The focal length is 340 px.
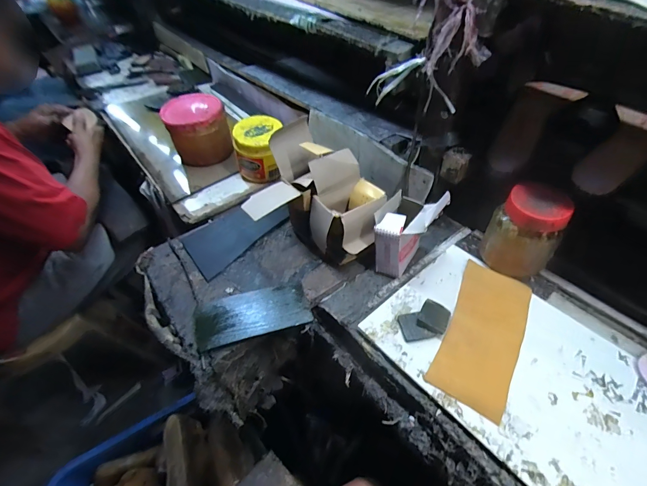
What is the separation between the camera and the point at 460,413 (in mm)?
355

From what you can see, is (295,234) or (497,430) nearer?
(497,430)

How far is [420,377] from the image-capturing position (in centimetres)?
38.3

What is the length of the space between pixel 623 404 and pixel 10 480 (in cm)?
140.4

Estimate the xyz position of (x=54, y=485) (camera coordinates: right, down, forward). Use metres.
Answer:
(-0.575, 0.518, 0.732)

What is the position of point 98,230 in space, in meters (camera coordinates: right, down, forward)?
(-0.473, -0.027, 0.720)

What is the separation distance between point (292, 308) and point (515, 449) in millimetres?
281

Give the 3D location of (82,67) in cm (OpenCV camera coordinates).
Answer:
(-70.3, -51.0, 100.0)

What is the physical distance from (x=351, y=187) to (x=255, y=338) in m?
0.25

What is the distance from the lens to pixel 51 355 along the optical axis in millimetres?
800

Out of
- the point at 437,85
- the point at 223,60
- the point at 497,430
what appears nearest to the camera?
the point at 497,430

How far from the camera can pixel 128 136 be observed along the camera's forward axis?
76.0cm

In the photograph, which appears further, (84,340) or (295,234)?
(84,340)

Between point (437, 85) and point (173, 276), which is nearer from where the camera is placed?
point (437, 85)

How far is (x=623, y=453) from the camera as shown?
1.066ft

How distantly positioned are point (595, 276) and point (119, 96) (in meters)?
1.16

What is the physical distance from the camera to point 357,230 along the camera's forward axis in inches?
18.38

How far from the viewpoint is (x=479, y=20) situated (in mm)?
328

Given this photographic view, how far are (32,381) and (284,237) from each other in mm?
1024

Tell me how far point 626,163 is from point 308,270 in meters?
0.41

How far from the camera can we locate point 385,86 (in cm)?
41.8

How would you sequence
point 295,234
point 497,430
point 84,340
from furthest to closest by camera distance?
point 84,340 → point 295,234 → point 497,430

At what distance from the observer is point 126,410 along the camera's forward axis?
3.472ft
